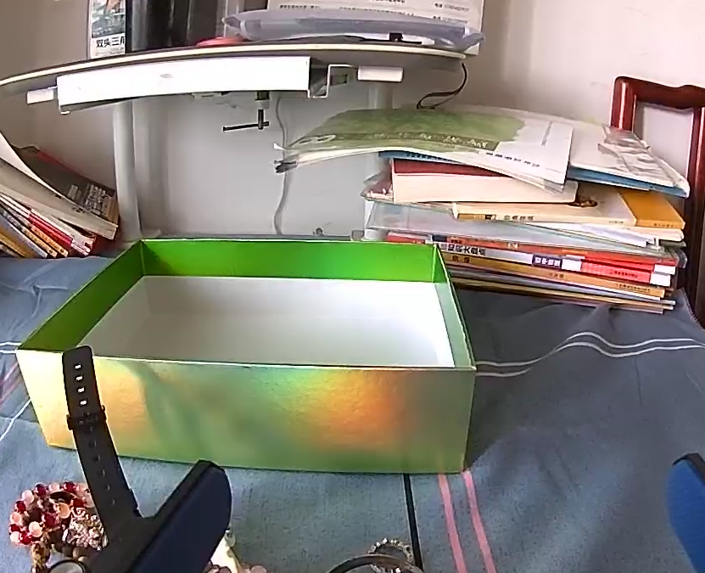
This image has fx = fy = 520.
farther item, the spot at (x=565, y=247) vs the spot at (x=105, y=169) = spot at (x=105, y=169)
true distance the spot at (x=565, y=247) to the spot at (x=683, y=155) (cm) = 40.3
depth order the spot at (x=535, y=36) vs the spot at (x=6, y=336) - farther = spot at (x=535, y=36)
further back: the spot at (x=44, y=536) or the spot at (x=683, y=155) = spot at (x=683, y=155)
